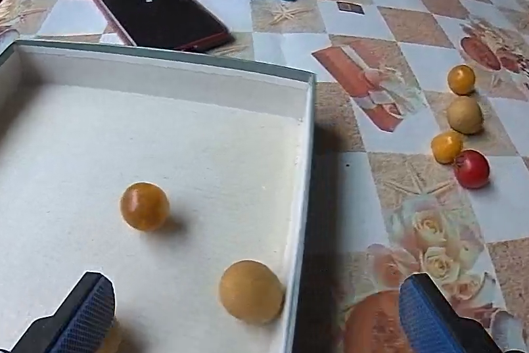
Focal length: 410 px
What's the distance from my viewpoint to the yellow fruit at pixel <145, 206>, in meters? Maybe 0.177 m.
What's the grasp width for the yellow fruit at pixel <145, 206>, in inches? Somewhere near 0.9 in.
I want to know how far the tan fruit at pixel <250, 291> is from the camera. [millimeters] 154 mm.
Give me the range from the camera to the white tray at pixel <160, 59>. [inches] About 9.3 in from the camera.
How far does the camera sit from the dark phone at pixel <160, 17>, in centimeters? Somewhere near 31.0 cm.
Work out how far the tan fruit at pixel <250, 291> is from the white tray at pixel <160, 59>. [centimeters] 15.1 cm
